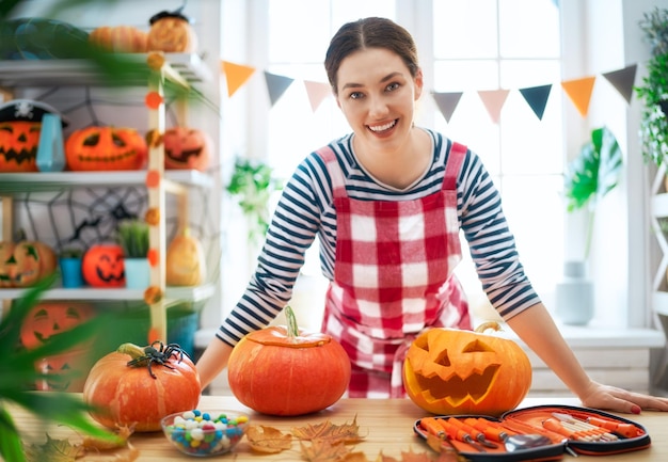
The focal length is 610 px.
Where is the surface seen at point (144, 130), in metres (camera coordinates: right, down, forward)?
(-0.74, -0.39, 2.38)

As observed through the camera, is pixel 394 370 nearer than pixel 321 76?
Yes

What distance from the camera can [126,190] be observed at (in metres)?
2.40

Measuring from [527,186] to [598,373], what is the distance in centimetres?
84

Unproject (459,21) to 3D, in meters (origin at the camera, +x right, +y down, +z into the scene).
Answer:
(0.55, -0.91, 2.67)

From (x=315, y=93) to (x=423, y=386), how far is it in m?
1.57

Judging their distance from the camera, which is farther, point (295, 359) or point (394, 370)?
point (394, 370)

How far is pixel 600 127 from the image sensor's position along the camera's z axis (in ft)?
8.13

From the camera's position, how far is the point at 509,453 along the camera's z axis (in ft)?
2.24

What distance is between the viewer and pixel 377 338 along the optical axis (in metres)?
1.38

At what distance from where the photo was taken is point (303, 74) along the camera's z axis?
2660mm

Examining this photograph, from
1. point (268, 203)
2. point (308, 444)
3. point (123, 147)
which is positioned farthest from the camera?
point (268, 203)

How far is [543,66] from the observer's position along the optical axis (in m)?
2.66

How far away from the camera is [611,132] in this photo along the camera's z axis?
2357 millimetres

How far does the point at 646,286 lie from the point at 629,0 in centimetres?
106

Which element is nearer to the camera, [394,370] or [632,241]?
[394,370]

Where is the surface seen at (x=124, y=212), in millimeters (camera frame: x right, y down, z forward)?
(-798, -69, 2324)

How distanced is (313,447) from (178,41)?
1.75 m

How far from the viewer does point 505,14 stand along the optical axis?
2.65 m

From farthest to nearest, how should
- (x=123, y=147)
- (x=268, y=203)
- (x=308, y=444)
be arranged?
(x=268, y=203)
(x=123, y=147)
(x=308, y=444)

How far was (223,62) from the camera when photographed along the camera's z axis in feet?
7.51

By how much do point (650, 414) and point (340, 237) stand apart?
2.09 ft

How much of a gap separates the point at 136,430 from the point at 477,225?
0.74m
